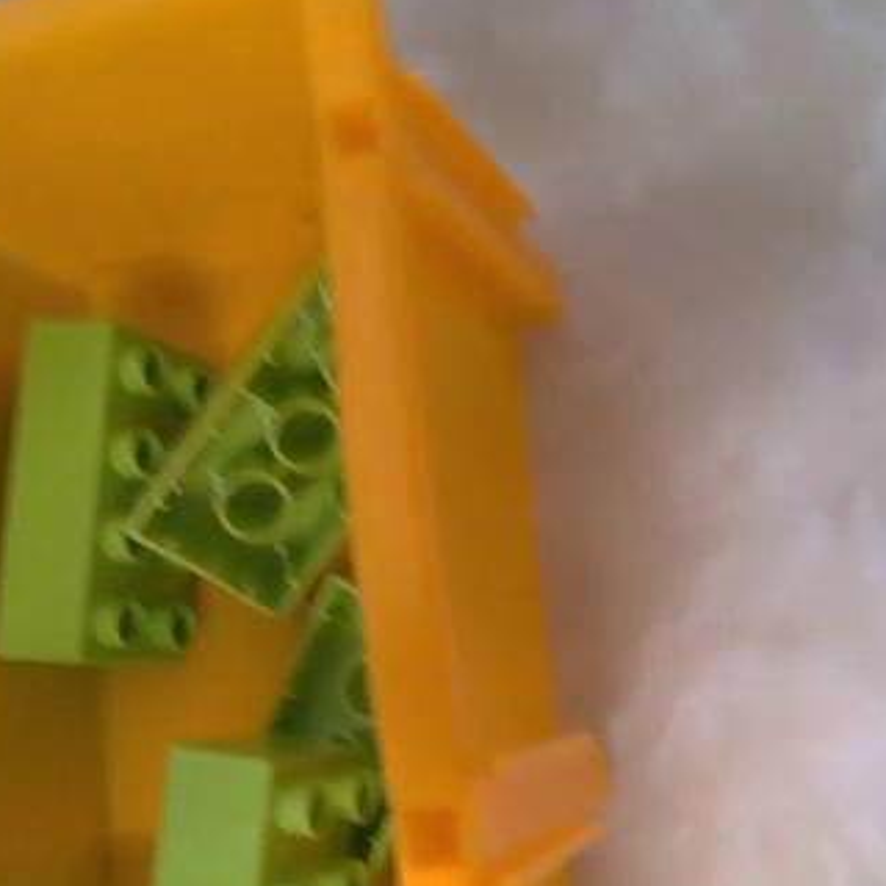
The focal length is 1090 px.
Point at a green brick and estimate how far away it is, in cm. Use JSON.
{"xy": [106, 397], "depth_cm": 20.1}
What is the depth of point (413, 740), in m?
0.130
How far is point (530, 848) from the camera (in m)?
0.145
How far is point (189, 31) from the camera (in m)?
0.154
